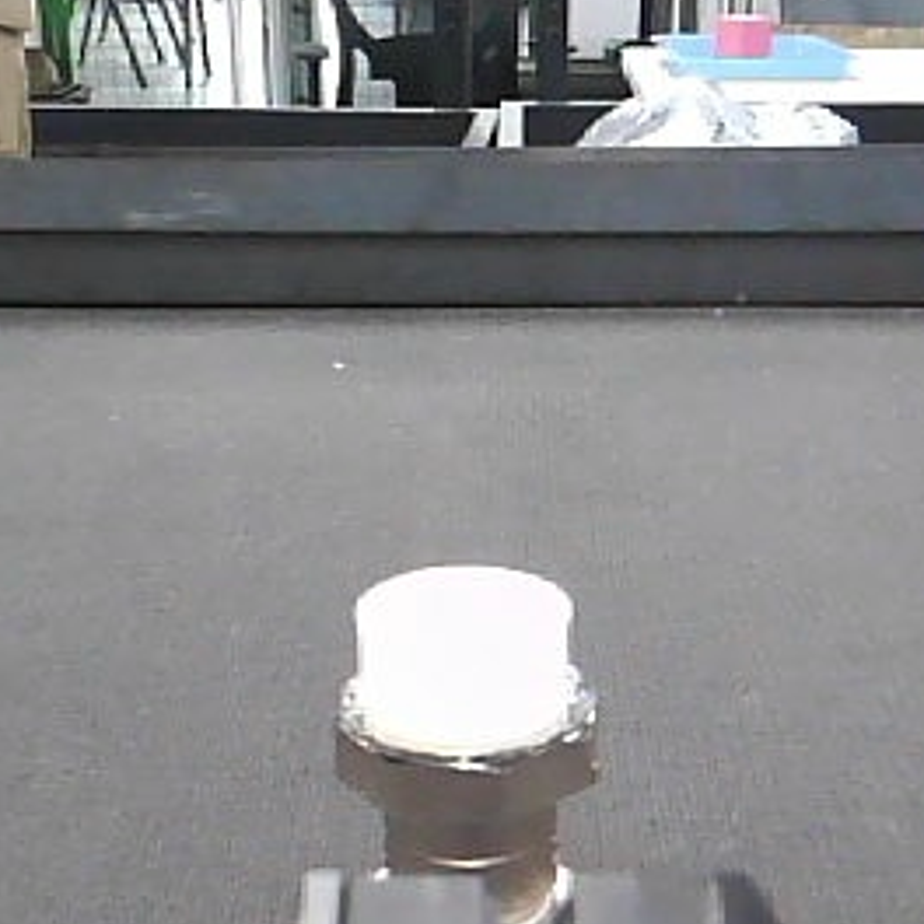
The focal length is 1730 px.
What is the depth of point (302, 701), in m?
0.517
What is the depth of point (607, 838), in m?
0.439
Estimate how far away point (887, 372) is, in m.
0.835
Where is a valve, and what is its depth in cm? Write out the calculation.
Location: (463, 733)
Edges: (337, 770), (596, 770)
Size in the image = 596 - 337 = 259 px
Physical size ≈ 4.2 cm
Depth = focal length · physical size / size in the image = 1730 · 4.2 / 259 = 28.1 cm
